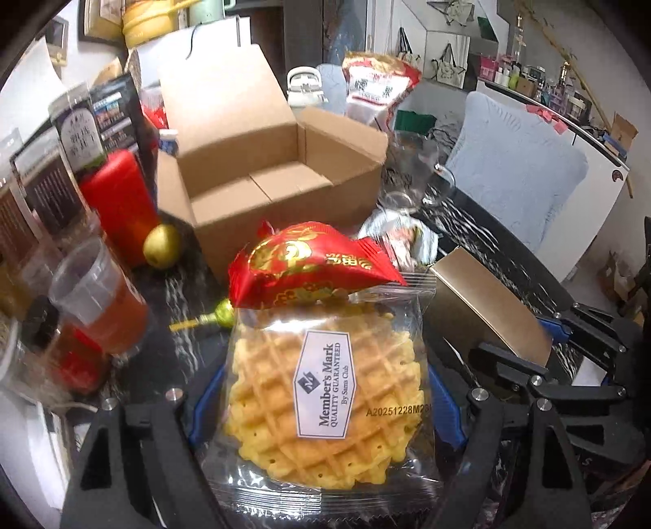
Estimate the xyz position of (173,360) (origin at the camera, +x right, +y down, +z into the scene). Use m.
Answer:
(-0.157, 0.089, 0.215)

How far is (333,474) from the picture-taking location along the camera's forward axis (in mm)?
66

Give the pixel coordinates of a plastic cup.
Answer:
(98, 293)

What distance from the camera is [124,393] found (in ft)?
0.594

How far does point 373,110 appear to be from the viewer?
1.298 ft

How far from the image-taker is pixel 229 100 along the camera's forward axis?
0.362 meters

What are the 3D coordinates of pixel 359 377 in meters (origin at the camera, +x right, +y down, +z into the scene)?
(0.013, 0.038, 0.087)

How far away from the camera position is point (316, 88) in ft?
1.811

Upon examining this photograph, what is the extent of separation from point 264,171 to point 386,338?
17.31 inches

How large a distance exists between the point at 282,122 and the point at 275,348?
1.472 feet

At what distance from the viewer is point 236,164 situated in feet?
1.348

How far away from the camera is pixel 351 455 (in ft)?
0.234

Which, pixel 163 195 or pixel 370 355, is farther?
pixel 163 195

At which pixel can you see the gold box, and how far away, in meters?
[488,301], 0.133 meters

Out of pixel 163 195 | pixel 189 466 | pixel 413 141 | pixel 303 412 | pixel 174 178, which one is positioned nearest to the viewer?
pixel 189 466

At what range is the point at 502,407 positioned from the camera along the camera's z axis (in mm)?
60

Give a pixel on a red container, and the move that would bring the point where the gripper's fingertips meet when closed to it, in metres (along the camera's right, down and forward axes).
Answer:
(118, 204), offset (-0.254, -0.123, 0.091)

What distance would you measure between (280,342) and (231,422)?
0.037m

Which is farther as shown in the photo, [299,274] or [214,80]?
[214,80]

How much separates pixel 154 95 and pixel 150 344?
57.3cm
